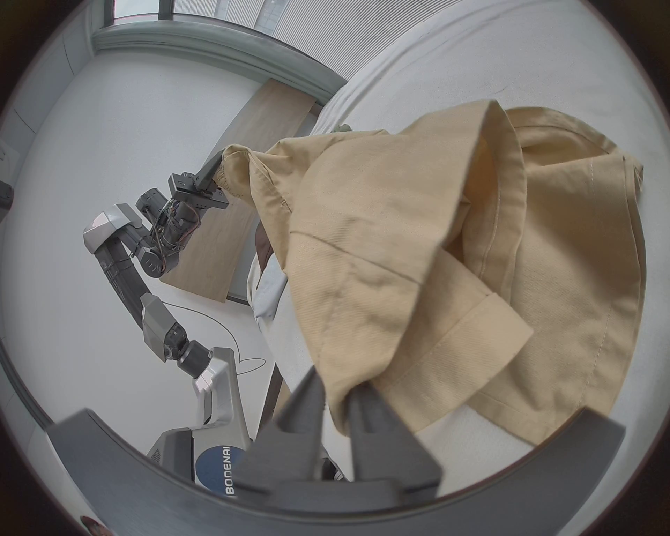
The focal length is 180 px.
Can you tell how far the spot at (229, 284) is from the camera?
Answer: 34.1 in.
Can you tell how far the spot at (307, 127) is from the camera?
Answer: 42.6 in.
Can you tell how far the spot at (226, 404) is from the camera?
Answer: 9.6 in.
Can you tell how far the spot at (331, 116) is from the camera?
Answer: 27.1 in.
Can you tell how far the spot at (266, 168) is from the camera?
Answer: 7.6 in.
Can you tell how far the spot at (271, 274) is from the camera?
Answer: 18.8 in.
